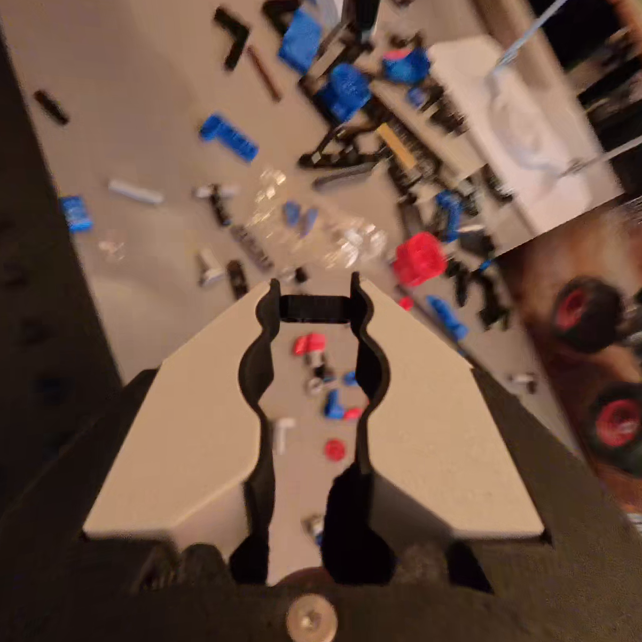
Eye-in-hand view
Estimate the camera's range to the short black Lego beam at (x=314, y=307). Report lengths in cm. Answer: The camera is 13.8 cm from the short black Lego beam at (x=314, y=307).
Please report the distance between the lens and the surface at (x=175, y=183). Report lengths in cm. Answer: That's 22.0 cm.
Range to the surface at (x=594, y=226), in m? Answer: I'd say 0.300 m.
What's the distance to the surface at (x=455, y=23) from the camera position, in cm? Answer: Estimated at 47.4 cm.
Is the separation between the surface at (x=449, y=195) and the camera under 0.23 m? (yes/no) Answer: No
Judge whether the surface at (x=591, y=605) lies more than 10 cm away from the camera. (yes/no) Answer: No
